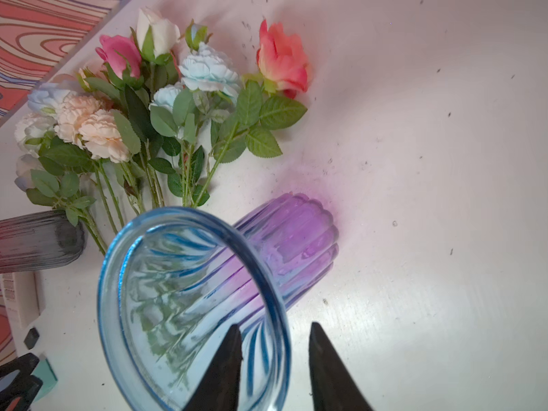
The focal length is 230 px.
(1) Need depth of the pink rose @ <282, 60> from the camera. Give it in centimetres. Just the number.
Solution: 24.3
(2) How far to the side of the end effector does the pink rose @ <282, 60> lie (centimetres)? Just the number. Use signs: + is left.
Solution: -1.6
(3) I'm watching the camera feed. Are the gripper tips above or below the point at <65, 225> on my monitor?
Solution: below
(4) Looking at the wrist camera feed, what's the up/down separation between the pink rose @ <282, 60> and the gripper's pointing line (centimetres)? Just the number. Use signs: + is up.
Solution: 10.6
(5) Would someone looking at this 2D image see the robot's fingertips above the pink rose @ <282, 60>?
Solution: no
